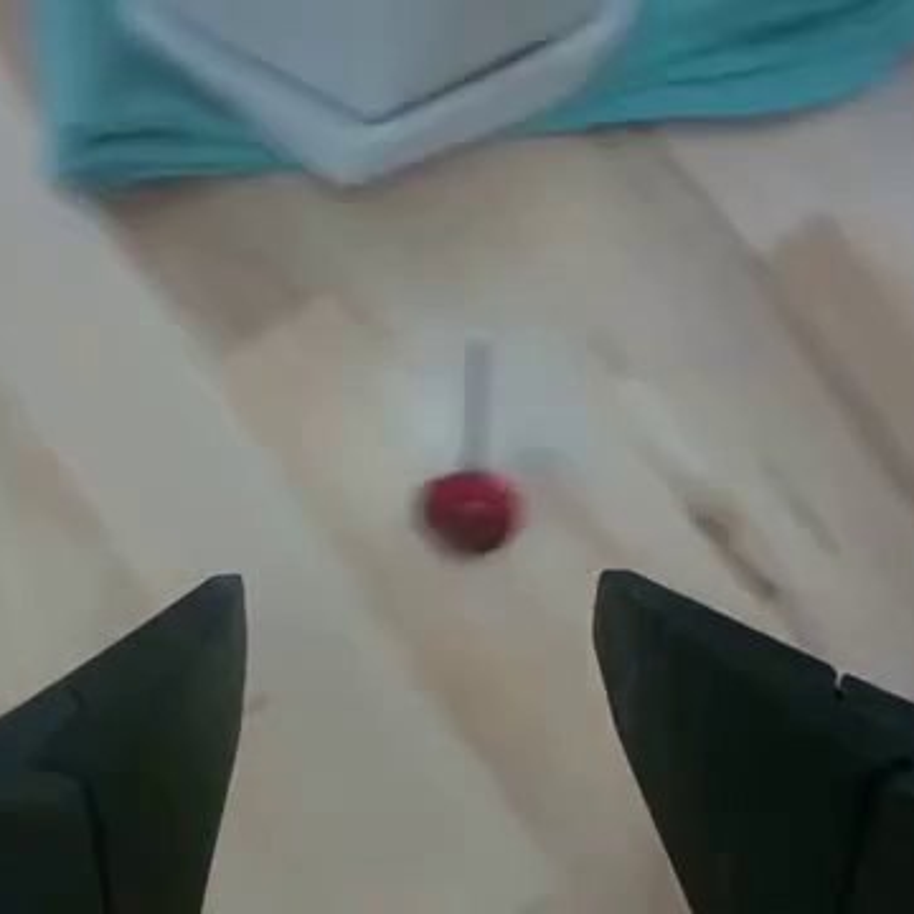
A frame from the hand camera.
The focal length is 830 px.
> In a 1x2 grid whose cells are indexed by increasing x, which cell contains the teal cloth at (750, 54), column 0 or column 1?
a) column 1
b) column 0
a
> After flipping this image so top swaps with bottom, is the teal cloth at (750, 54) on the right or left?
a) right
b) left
a
